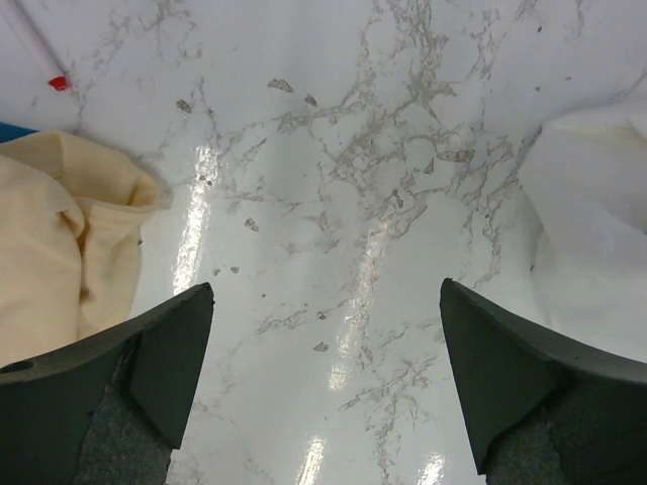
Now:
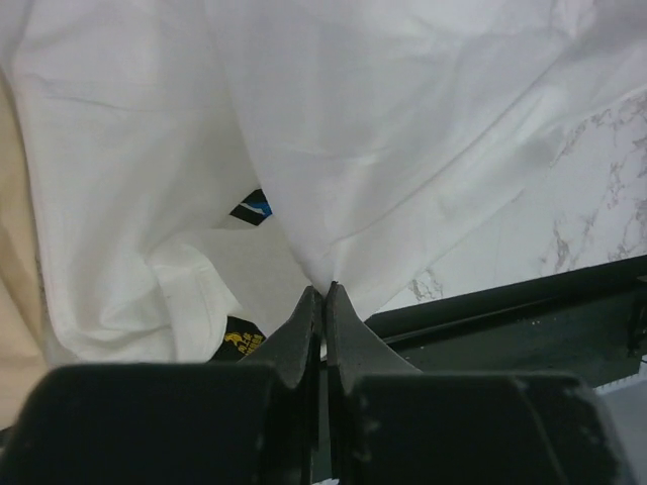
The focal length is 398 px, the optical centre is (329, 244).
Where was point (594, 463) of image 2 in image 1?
on the gripper
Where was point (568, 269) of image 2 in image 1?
out of view
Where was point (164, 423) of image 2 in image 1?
on the gripper
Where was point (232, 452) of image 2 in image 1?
on the gripper
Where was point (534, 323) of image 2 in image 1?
out of view
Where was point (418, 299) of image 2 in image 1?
out of view
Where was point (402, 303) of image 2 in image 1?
out of view
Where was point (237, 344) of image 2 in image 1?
out of view
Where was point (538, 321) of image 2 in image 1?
out of view
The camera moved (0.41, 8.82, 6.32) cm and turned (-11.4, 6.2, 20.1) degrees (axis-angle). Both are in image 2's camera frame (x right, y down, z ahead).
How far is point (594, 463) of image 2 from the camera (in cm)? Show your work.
Match in image 1: it moves with the camera, so can't triangulate
Estimated depth ~ 2.9 cm
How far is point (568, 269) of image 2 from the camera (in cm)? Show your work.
Match in image 1: out of view, so can't triangulate
Estimated depth ~ 35.9 cm
